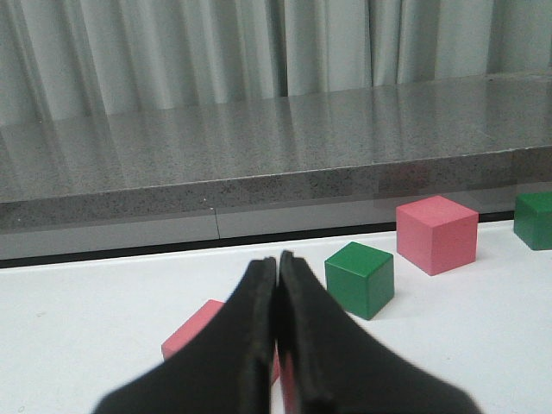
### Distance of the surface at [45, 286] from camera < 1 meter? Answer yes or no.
Yes

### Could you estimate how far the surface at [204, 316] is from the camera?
0.332 meters or so.

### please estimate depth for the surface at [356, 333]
Somewhere near 0.079 meters.

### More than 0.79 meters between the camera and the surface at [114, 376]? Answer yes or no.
No

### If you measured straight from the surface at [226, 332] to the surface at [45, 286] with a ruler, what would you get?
Roughly 0.531 meters in a straight line.

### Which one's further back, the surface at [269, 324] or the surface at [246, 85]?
The surface at [246, 85].

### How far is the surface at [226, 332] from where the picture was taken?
Looks like 0.080 meters.

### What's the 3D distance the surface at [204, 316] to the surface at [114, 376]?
They're about 0.115 meters apart.

